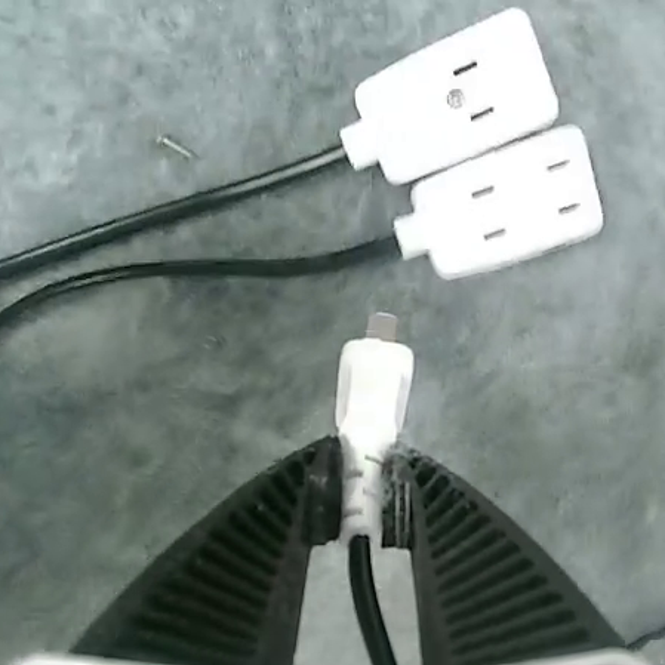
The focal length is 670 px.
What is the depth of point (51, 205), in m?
0.187
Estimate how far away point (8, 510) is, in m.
0.204
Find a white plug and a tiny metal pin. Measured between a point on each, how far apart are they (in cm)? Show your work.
White plug: at (523, 200), depth: about 18.4 cm
Tiny metal pin: at (165, 139), depth: about 18.8 cm
Difference across the image: about 10.1 cm
Depth difference = 18.8 - 18.4 = 0.4 cm
Distance = sqrt(difference across the image^2 + depth difference^2) = sqrt(10.1^2 + 0.4^2) = 10.1 cm
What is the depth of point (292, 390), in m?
0.207
